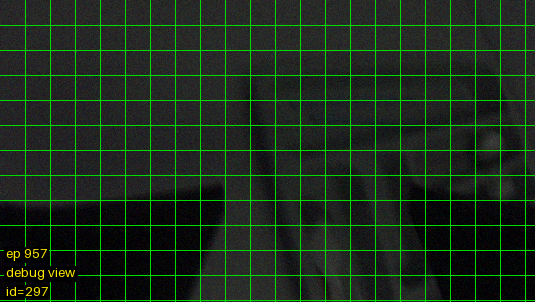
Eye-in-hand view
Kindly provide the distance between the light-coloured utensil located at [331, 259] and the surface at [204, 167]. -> 13 centimeters
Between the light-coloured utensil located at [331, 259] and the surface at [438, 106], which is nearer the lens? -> The light-coloured utensil located at [331, 259]
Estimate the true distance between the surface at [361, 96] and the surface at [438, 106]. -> 13 centimeters
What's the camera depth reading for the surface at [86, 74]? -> 23 centimeters
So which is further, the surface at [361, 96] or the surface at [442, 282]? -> The surface at [361, 96]
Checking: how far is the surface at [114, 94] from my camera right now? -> 23 centimeters
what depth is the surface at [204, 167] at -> 24 centimeters
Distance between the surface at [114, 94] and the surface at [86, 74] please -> 3 centimeters
